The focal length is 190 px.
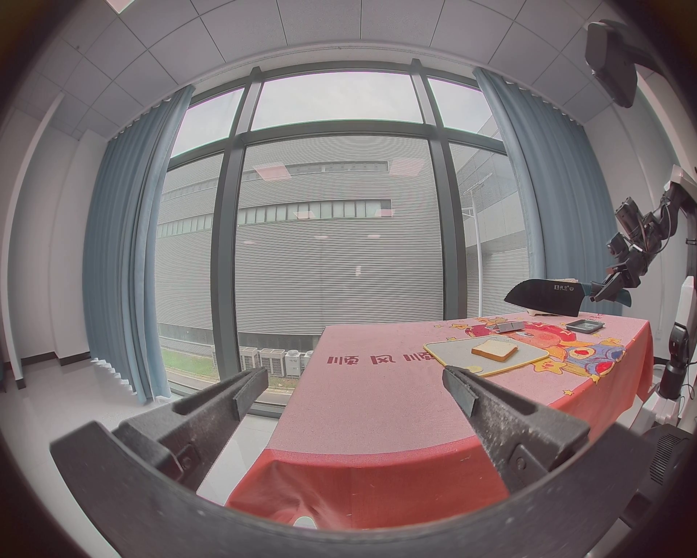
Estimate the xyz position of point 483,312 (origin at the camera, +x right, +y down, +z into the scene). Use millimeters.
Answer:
(931, 229, 1128)

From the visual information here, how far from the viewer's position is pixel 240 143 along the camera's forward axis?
109.1cm

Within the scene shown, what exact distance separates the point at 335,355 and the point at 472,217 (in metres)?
1.292

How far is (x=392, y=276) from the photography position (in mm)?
1160

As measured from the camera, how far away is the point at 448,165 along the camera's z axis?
1.024 m

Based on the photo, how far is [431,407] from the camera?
21.4cm

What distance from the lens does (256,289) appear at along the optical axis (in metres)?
1.171

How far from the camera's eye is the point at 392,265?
1.160 m

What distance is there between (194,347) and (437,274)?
6.009 ft

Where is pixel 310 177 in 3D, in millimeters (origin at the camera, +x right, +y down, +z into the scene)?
(-254, -680, 1160)

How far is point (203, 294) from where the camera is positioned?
113.7 cm

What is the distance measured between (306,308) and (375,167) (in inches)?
40.76

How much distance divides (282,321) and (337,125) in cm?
141.4

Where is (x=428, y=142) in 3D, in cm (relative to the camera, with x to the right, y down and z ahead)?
(59.6, -101.1, 115.6)

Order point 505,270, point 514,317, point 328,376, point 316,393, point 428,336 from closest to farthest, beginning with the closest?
point 316,393, point 328,376, point 428,336, point 514,317, point 505,270

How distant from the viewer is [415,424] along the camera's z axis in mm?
186

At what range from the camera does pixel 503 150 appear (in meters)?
1.121

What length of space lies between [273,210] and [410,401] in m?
1.266

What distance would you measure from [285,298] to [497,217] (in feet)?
5.231

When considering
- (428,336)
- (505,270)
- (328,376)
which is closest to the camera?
(328,376)

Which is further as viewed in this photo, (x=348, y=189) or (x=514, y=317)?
(x=348, y=189)

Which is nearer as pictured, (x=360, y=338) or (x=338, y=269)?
(x=360, y=338)
